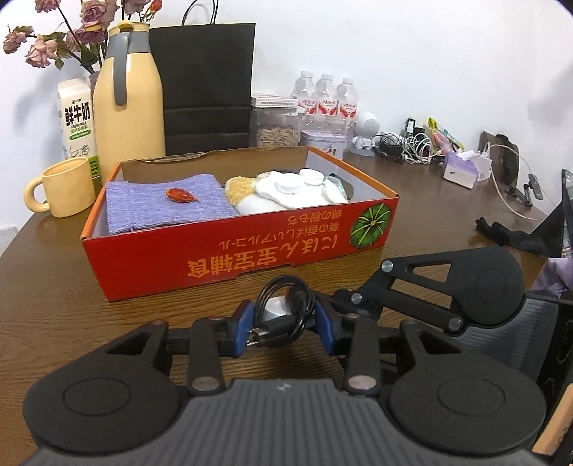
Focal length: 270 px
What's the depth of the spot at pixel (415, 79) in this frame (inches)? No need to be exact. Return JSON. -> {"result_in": 28}
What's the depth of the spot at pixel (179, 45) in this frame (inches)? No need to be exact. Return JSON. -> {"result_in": 17}
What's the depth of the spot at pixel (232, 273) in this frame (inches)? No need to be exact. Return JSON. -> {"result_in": 10}
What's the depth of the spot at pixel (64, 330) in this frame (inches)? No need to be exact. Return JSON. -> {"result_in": 7}
